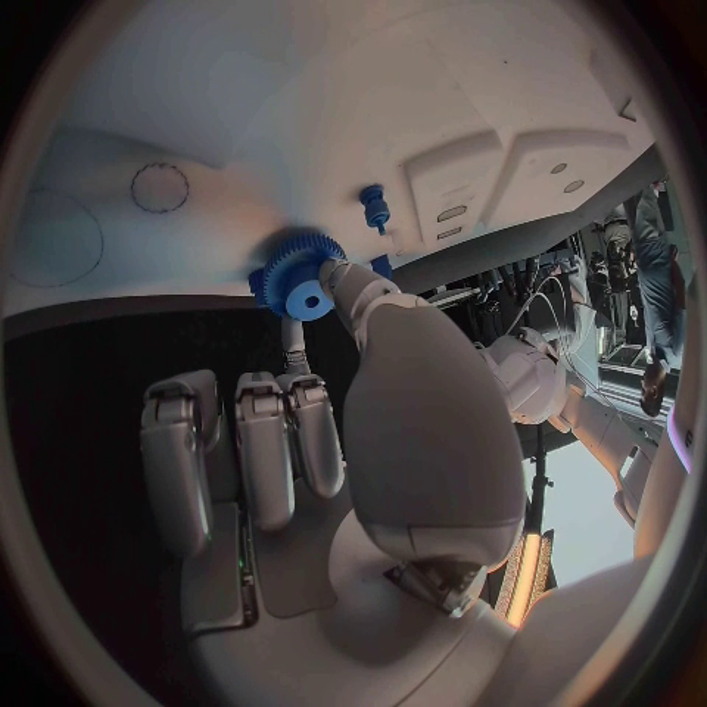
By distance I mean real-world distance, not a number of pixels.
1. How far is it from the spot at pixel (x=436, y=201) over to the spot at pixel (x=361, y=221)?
0.052 meters
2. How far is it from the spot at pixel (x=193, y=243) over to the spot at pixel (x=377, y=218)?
0.101 meters
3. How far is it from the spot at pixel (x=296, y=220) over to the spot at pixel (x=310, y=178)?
0.029 meters
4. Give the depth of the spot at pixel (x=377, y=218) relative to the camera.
0.098 meters
